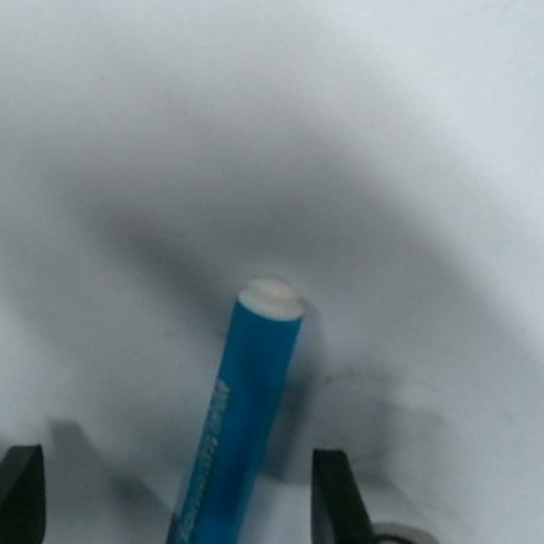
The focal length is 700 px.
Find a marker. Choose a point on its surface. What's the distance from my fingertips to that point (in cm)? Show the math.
Where the fingertips would meet: at (182, 485), depth ≈ 16.4 cm
Marker: at (221, 472), depth ≈ 16.2 cm
Forward = object depth − fingertip depth = 16.2 − 16.4 = -0.2 cm
Right of the fingertips ≈ 0.9 cm
Down from the fingertips ≈ -0.4 cm
Straight-line distance = √(forward² + right² + down²) = √((-0.2)² + 0.9² + (-0.4)²) = 1.0 cm
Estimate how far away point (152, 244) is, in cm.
16.6
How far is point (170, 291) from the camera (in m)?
0.17
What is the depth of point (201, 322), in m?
0.17
